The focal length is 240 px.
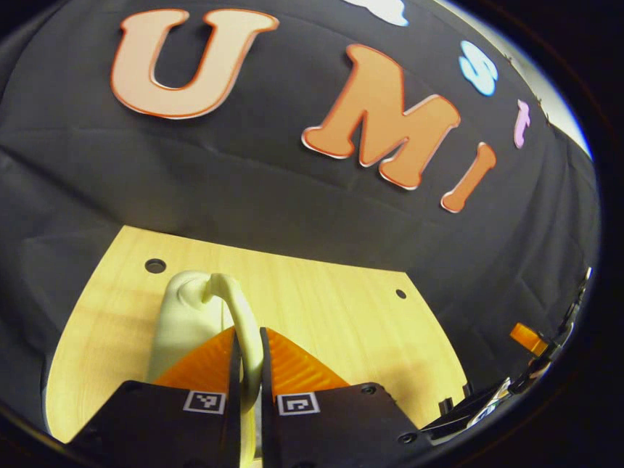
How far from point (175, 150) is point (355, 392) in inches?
20.65

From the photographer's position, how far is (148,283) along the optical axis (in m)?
0.420

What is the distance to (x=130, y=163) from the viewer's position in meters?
0.391

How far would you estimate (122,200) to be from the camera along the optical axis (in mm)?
445

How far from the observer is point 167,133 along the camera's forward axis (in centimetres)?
36.6

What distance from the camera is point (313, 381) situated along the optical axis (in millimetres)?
84

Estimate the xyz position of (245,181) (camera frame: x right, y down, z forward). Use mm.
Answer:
(-142, -131, 481)

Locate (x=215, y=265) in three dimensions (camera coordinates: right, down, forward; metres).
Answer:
(-0.244, 0.096, 0.555)

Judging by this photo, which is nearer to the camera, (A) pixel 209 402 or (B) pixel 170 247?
(A) pixel 209 402

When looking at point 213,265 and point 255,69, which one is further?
point 213,265

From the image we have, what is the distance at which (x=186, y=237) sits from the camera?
0.599 meters

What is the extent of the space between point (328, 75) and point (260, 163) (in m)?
0.247

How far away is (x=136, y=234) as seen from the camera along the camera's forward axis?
1.712 ft

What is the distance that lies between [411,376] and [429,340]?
0.531 feet

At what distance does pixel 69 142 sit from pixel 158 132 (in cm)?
24.4

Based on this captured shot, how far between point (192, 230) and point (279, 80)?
1.596ft

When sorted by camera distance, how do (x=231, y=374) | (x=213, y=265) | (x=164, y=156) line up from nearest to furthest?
(x=231, y=374)
(x=164, y=156)
(x=213, y=265)

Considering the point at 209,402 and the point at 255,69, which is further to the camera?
the point at 255,69

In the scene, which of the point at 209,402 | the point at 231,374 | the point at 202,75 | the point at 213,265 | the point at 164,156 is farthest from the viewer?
the point at 213,265

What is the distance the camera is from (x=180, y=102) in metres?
0.317

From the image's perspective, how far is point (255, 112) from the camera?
356 mm

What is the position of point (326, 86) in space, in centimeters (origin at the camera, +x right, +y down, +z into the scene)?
(4.5, -28.3, 32.7)

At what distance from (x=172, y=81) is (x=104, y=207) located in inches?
16.76
